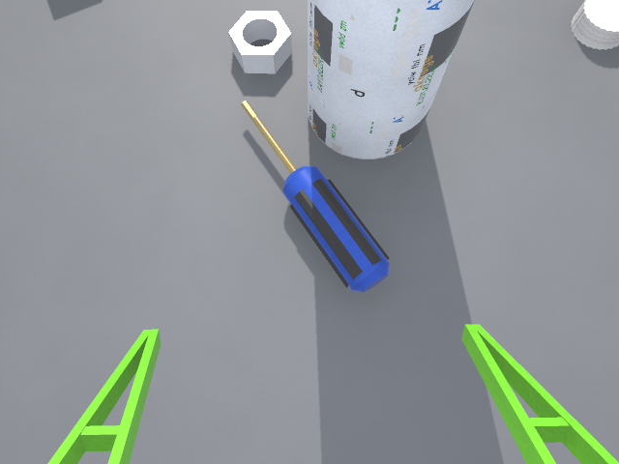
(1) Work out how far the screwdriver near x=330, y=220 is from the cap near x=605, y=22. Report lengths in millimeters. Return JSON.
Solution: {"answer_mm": 159}
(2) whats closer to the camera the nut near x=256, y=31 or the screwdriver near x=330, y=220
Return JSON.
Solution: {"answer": "screwdriver"}
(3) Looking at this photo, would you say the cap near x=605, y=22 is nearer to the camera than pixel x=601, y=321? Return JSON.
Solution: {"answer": false}
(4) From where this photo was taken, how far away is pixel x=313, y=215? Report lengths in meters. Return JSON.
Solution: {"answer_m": 0.190}
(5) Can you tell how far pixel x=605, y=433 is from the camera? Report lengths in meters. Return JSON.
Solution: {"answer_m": 0.181}
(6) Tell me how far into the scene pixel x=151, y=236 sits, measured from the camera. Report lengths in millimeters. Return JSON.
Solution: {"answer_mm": 206}
